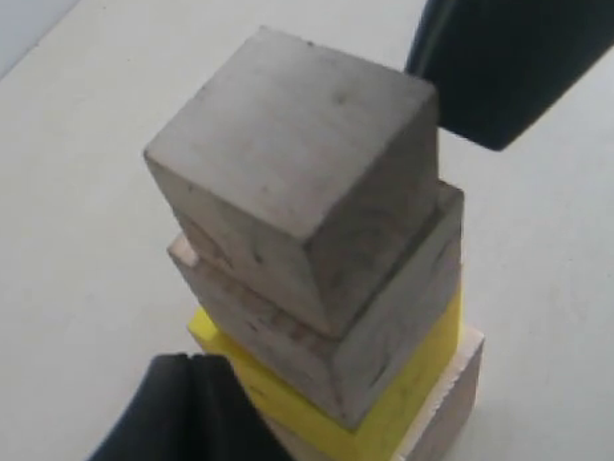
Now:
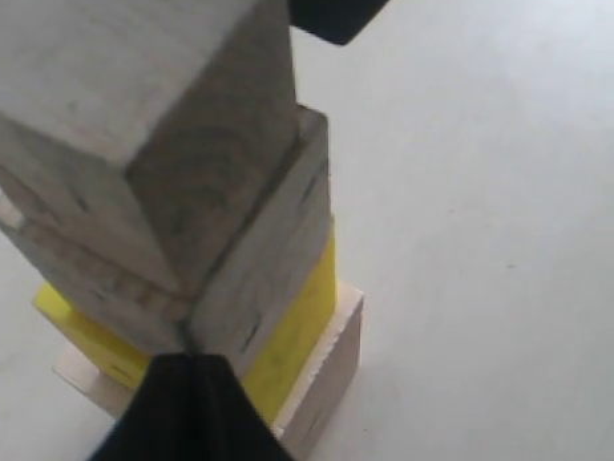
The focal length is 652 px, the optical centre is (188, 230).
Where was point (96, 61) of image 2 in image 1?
[282, 155]
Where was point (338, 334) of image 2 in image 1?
[458, 373]
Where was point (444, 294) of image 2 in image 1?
[569, 342]
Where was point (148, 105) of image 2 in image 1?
[324, 193]
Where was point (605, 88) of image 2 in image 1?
out of view
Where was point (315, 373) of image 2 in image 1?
[434, 409]
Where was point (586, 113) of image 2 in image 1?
out of view
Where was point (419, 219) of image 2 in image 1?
[546, 265]
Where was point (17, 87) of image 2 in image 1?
[222, 172]
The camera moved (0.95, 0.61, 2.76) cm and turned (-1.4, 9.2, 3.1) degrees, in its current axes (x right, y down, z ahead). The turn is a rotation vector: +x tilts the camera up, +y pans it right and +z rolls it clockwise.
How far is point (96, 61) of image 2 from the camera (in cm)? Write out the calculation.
Same point in image 1: (282, 155)
Lens distortion: small
With the camera's turn undone = (282, 155) rotated by (1.4, -9.2, -3.1) degrees = (172, 137)
Disparity in x = 172 - 96 = 76 px
Pixels from centre = 172 - 188 = -16 px
Depth = (focal length * move right - pixels from centre * move ahead) / disparity = (652 * 0.95 - (-16) * 2.76) / 76 = (619.4 - (-44.16)) / 76 = 663.56 / 76 = 8.7 cm
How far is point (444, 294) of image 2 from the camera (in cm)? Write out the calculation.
Same point in image 1: (569, 342)
Lens distortion: small
With the camera's turn undone = (569, 342) rotated by (1.4, -9.2, -3.1) degrees = (443, 301)
Disparity in y = 301 - 294 = 7 px, too small to triangulate
Depth ≈ 29.7 cm
